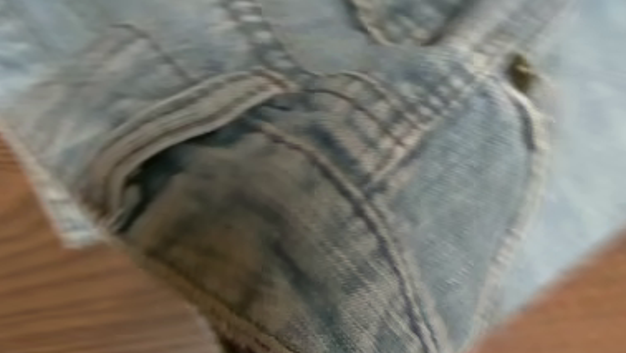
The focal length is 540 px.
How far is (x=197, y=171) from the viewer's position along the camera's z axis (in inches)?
9.79

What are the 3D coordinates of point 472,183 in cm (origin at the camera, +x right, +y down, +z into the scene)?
(7.5, 0.3, 25.3)

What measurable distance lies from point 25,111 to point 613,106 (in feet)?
0.916

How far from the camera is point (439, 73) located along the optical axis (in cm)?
25.3

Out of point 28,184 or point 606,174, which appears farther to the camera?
point 606,174

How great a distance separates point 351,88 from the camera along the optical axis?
0.254 meters

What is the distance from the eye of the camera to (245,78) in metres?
0.253

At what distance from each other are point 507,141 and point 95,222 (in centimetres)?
19.7

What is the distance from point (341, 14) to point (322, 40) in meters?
0.015

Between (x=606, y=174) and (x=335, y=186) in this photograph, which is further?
(x=606, y=174)

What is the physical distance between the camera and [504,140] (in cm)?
25.6

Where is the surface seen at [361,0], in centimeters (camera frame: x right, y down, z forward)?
(2.3, -8.2, 25.7)

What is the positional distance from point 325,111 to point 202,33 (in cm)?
6.6

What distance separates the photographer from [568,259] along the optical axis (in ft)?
0.881

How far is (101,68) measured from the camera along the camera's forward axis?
24.6cm

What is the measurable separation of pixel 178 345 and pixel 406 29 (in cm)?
18.6

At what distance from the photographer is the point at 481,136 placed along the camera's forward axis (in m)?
0.253

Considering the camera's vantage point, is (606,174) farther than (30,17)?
Yes

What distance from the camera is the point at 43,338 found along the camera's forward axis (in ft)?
0.822

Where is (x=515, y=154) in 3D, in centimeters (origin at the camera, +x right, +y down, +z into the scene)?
(9.7, -1.0, 25.8)

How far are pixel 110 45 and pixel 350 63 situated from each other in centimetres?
11.0
